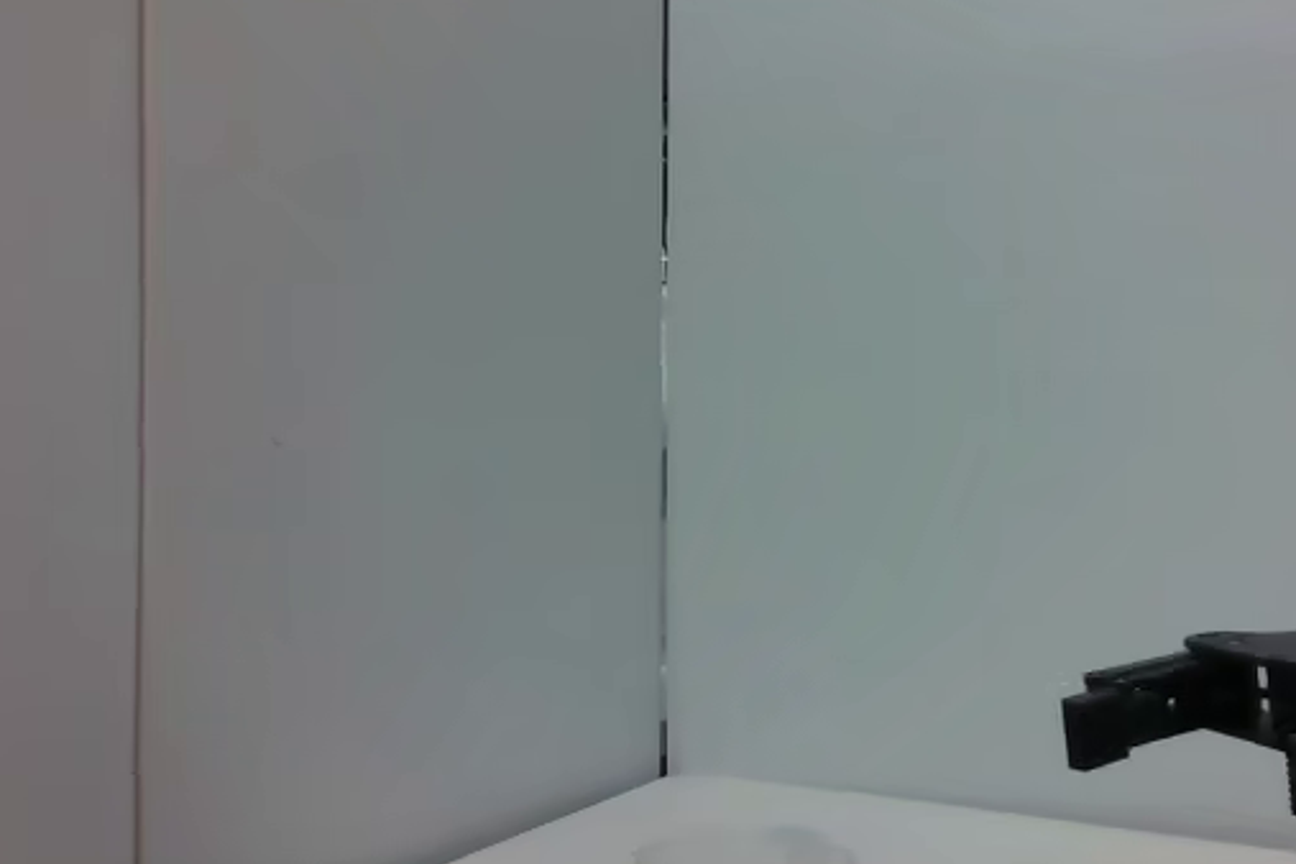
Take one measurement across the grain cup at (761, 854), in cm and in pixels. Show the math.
Real size: about 10.4 cm
Endpoints: (640, 847), (855, 860)
Apparent size = sqrt((855 - 640)^2 + (860 - 847)^2) = 215 px
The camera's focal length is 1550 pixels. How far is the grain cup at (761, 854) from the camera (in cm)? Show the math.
Distance = focal length * real size / apparent size = 1550 * 10.4 / 215 = 75.0 cm
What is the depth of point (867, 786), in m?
0.883
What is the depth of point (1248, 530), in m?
0.787
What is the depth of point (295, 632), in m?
0.672
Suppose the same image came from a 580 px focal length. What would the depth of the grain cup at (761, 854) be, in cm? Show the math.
Distance = focal length * real size / apparent size = 580 * 10.4 / 215 = 28.1 cm
